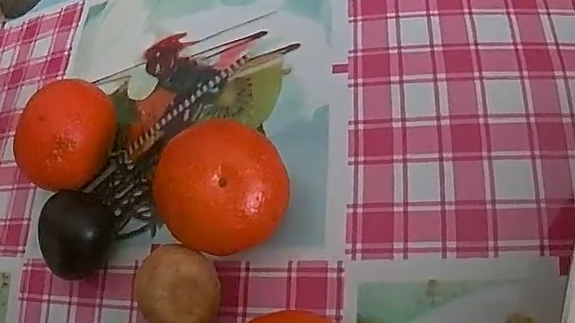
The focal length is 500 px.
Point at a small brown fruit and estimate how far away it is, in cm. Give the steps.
Position in the image: (179, 289)
Edge pixels: (136, 275), (218, 308)
Size in the image = sqrt((218 - 136)**2 + (308 - 275)**2) = 88 px
True size ~ 2.4 cm
Distance from the camera = focal length * true size / size in the image = 500 * 2.4 / 88 = 13.6 cm
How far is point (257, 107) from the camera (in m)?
0.160
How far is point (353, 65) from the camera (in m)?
0.154
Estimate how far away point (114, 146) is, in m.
0.175
